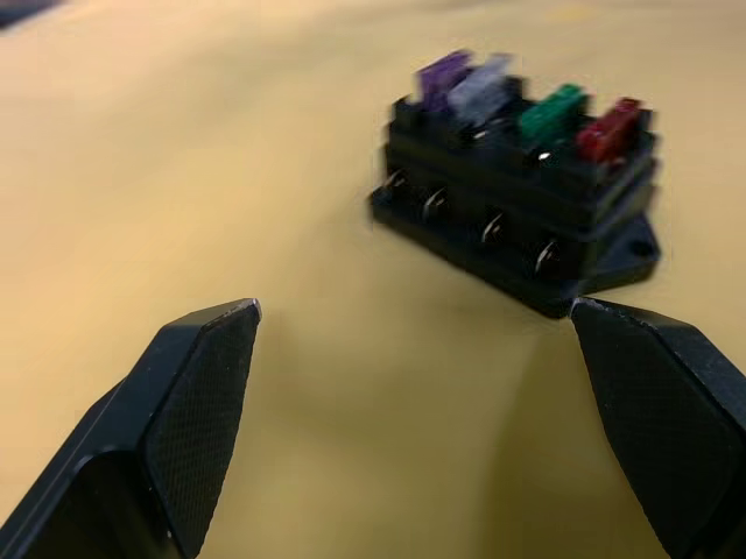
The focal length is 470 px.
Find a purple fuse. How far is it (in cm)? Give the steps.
Location: (441, 76)
Edge pixels: (422, 95), (467, 70)
Size in the image = √((467 − 422)² + (95 − 70)²) = 51 px
Actual size ≈ 1.4 cm
Depth = focal length × actual size / size in the image = 470 × 1.4 / 51 = 12.9 cm
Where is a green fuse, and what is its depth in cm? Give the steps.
Location: (542, 122)
Edge pixels: (523, 140), (584, 96)
Size in the image = √((584 − 523)² + (140 − 96)²) = 75 px
Actual size ≈ 1.7 cm
Depth = focal length × actual size / size in the image = 470 × 1.7 / 75 = 10.7 cm
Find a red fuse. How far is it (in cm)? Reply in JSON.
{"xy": [602, 140], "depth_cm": 10.2}
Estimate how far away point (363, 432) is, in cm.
10.0
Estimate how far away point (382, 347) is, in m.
0.116
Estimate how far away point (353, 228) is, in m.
0.150
